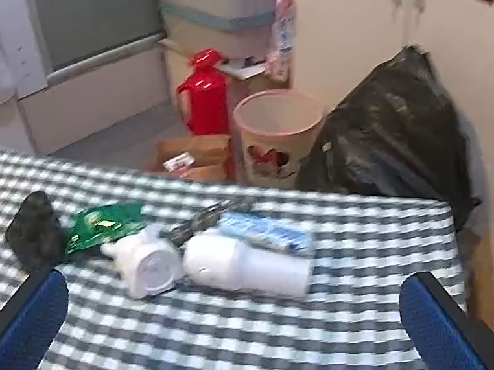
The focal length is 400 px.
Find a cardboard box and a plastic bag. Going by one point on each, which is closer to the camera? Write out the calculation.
Cardboard box: at (211, 151), depth ≈ 92.0 cm
Plastic bag: at (395, 139), depth ≈ 75.6 cm
Depths: 75.6 < 92.0
Closer: plastic bag
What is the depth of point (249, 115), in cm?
110.5
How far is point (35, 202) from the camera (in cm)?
34.3
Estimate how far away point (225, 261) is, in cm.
29.7
